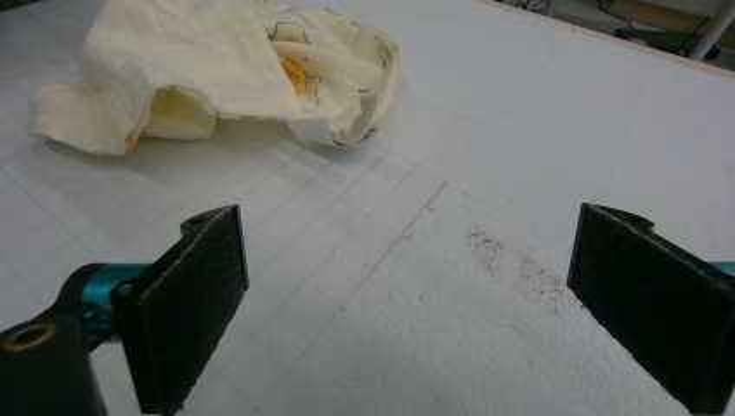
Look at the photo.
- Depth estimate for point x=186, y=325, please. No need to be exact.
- 3 inches.
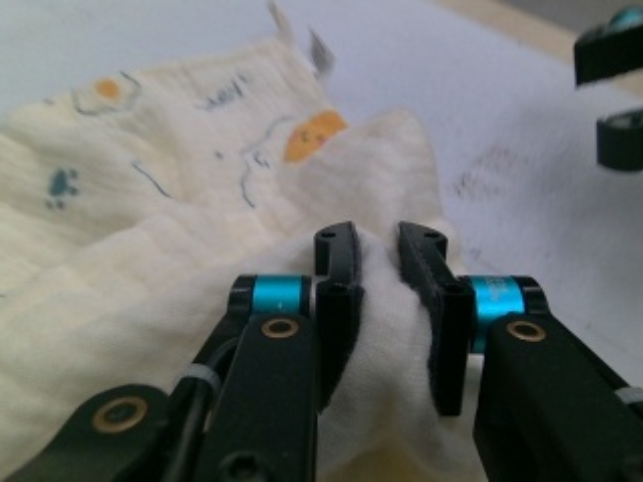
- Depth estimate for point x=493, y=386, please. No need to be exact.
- 3 inches.
